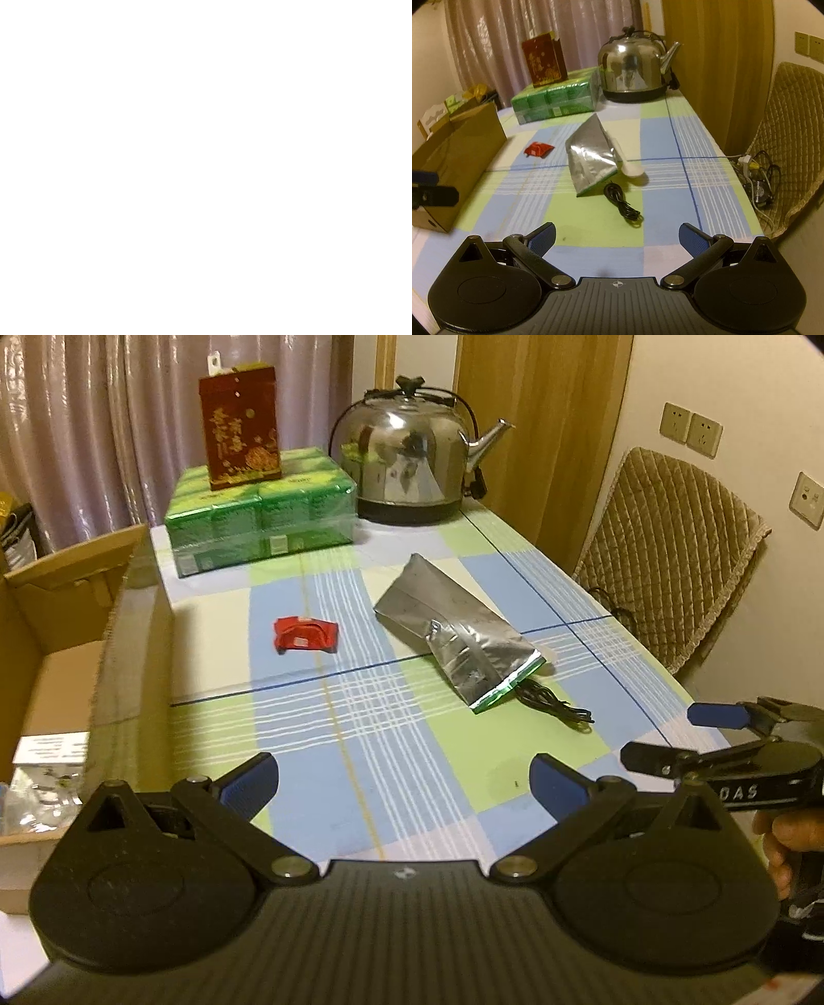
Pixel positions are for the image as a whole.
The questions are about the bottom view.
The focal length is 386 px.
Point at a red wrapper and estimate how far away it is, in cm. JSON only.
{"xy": [304, 634], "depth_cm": 37.8}
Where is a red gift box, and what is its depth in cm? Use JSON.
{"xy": [240, 425], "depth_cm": 39.9}
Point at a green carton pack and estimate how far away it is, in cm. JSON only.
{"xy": [262, 520], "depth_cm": 45.7}
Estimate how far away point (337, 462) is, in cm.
58.4
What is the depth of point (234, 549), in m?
0.469
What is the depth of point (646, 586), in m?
0.781
